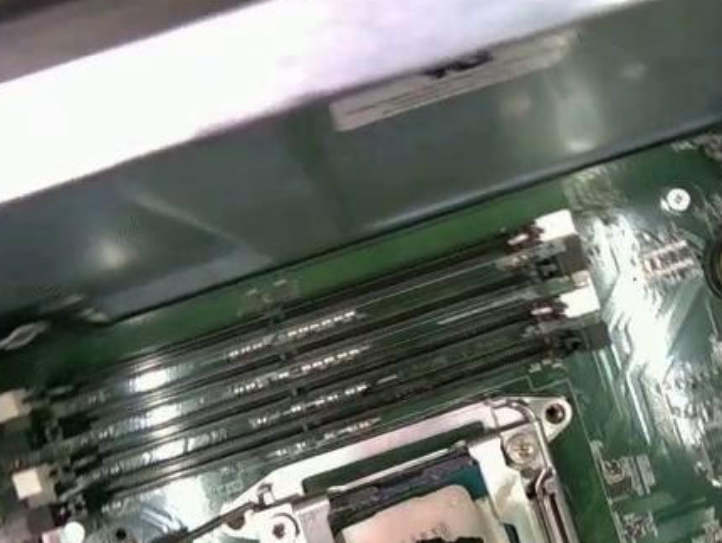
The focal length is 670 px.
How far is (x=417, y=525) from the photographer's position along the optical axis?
176 mm

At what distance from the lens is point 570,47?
82 mm

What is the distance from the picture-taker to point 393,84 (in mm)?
77

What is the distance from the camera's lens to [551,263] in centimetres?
17.3

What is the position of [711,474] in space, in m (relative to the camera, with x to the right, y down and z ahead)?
(0.101, 0.058, 0.181)

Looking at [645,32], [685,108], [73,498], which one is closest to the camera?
[645,32]

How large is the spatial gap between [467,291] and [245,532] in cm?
9.2

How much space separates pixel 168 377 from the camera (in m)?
0.189

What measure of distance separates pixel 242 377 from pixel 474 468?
0.227ft

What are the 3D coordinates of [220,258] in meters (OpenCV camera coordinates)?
(-0.033, -0.003, 0.161)

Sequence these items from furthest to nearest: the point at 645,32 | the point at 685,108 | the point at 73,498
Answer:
the point at 73,498 → the point at 685,108 → the point at 645,32

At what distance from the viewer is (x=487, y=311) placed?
184 millimetres

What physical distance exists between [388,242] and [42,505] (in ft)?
0.372

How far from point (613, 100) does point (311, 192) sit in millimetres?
58

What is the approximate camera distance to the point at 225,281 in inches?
7.49

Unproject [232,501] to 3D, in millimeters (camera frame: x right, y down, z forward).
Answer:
(-36, 65, 187)

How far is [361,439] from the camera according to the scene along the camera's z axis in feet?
0.608

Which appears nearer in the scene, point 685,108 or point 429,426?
point 685,108

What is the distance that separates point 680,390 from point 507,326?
0.054 m

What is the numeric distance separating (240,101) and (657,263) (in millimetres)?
152

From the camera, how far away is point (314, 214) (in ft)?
0.455

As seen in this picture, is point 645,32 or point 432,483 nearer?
point 645,32
